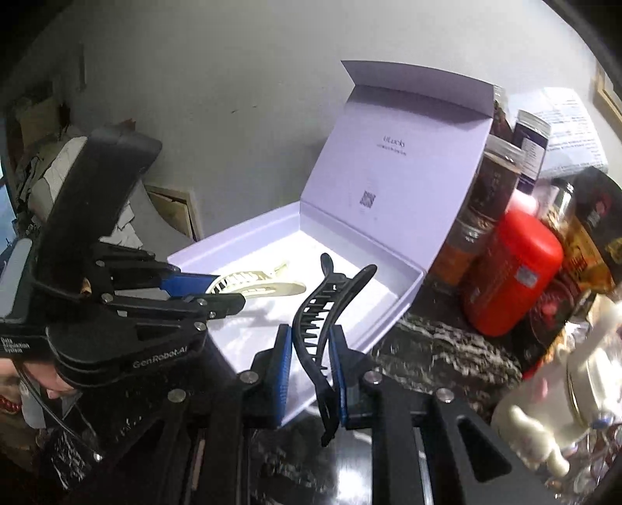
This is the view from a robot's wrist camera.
Find the distance between the black marbled counter seen at <439, 350> and the cream clip seen at <264, 286>. Answer in a sentence.
The straight-line distance between the black marbled counter seen at <439, 350> and the cream clip seen at <264, 286> is 21.7 cm.
Depth of pixel <191, 275> from the viewer? Answer in a sentence.
Seen from the camera, pixel <191, 275> lies at a depth of 17.0 cm.
Need to know if the black marbled counter seen at <439, 350> is further from the camera than the cream clip seen at <264, 286>. (Y/N)
Y.
Find which of pixel <412, 349> and pixel <186, 104> lies farther from the camera. Answer in a sentence.
Of pixel <412, 349> and pixel <186, 104>, the one farther from the camera is pixel <186, 104>.
Where along the depth axis is pixel <350, 164>, counting from the camera? Answer in a sentence.
Pixel <350, 164> has a depth from the camera of 31.3 cm.
From this vantage point, how far off is pixel <200, 316>? Answer in a sentence.
The distance between the lens and pixel <200, 316> is 13.0 cm.
How far from the camera would you say pixel <169, 94> is? Answer in a sentence.
From the lens, pixel <169, 94> is about 53.6 cm away.
